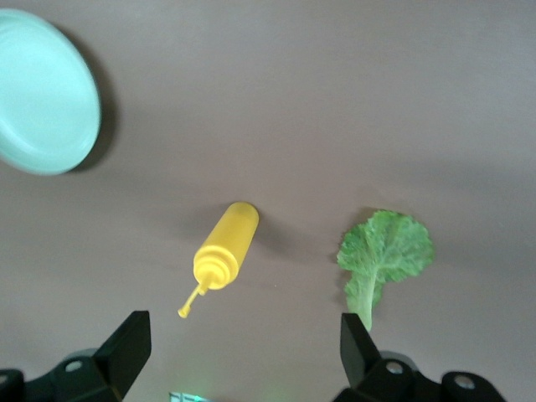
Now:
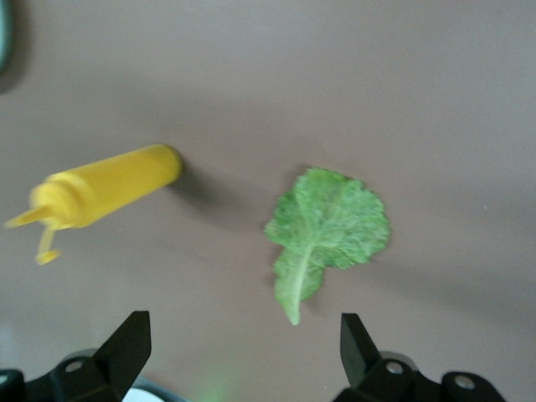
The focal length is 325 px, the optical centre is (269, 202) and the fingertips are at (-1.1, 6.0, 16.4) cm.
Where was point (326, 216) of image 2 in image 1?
[386, 244]
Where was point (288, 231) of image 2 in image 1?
[354, 259]
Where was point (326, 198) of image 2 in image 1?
[384, 230]
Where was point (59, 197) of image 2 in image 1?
[213, 264]
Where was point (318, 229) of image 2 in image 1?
[382, 255]
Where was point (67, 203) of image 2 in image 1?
[220, 268]
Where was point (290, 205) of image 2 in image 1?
[354, 239]
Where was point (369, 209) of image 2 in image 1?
[418, 235]
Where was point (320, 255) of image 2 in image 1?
[381, 274]
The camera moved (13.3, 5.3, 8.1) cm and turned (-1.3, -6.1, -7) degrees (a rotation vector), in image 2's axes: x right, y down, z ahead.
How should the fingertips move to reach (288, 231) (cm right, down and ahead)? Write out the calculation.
Same point in image 1: (354, 259)
Lens distortion: small
Corrected for the turn = (354, 259) rotated by (1.3, 6.1, 7) degrees = (384, 266)
Disparity in x = 384 − 288 = 96 px
Pixels from centre = 384 − 269 = 115 px
Depth = (focal length × move right − pixels from centre × move ahead) / disparity = (325 × 13.3 − 115 × 8.1) / 96 = (4322.5 − 931.5) / 96 = 3391 / 96 = 35.3 cm
Right of the camera = (x − centre x) × depth / focal length = (288 − 269) × 35.3 / 325 = 2.1 cm
Down from the camera = (y − centre y) × depth / focal length = (231 − 202) × 35.3 / 325 = 3.1 cm
Offset = (right, down, depth) − fingertips = (2.1, 3.1, 35.3) − (-1.1, 6.0, 16.4) = (3.2, -2.9, 18.9) cm
If I closed now, would that point be between the fingertips? no
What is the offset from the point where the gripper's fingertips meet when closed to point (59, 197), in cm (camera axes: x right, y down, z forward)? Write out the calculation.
Same point in image 1: (213, 264)
Lens distortion: small
Corrected for the turn = (213, 264) rotated by (1.3, 6.1, 7) degrees = (242, 251)
Disparity in x = 242 − 59 = 183 px
Pixels from centre = 242 − 269 = -27 px
Depth = (focal length × move right − pixels from centre × move ahead) / disparity = (325 × 13.3 − (-27) × 8.1) / 183 = (4322.5 − (-218.7)) / 183 = 4541.2 / 183 = 24.8 cm
Right of the camera ≈ -16.2 cm
Down from the camera ≈ -0.4 cm
Offset = (right, down, depth) − fingertips = (-16.2, -0.4, 24.8) − (-1.1, 6.0, 16.4) = (-15.1, -6.4, 8.4) cm
If I closed now, would that point be between the fingertips? no
